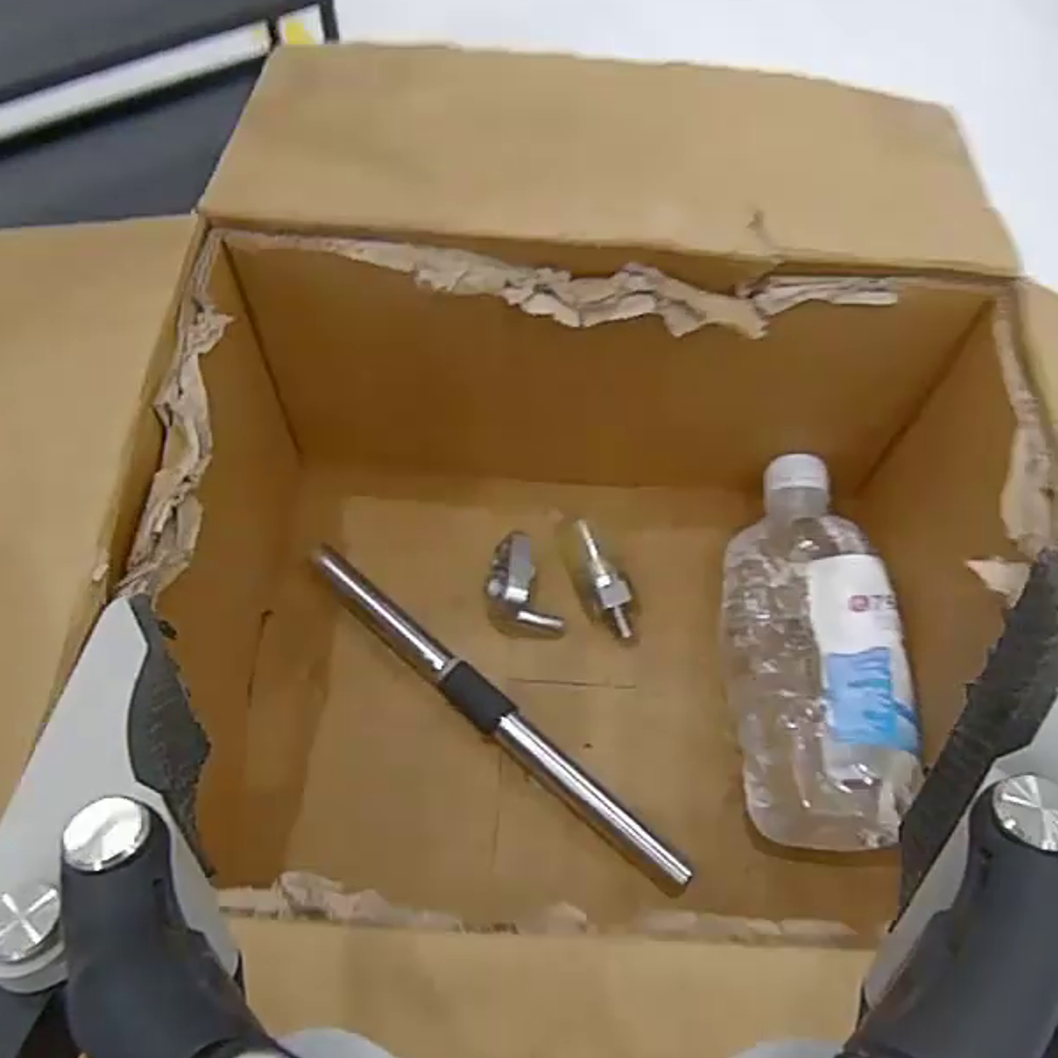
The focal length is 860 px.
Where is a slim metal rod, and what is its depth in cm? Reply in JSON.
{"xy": [498, 710], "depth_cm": 37.2}
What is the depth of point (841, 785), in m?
0.33
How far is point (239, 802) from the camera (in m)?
0.36
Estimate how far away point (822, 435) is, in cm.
38.7
